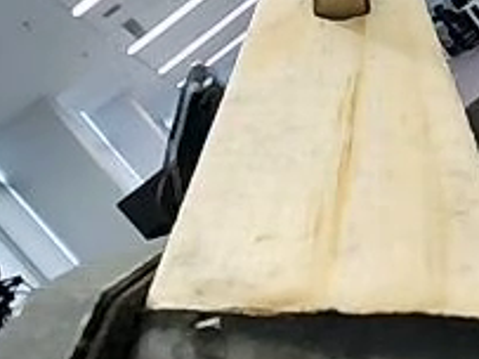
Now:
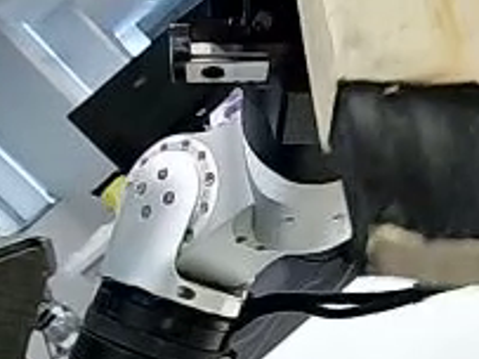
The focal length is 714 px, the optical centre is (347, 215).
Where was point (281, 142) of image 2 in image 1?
hidden
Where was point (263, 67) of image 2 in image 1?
hidden
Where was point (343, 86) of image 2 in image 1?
moved
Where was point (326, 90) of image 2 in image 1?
moved
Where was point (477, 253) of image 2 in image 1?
moved
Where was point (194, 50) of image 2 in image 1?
moved
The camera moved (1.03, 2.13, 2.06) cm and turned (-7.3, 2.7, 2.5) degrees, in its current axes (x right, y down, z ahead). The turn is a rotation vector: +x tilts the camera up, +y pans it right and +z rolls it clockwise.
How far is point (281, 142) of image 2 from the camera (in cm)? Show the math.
Same point in image 1: hidden, so can't triangulate
Depth by eye ≈ 24.8 cm
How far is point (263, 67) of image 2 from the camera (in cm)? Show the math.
Same point in image 1: hidden, so can't triangulate
Depth by eye ≈ 21.0 cm
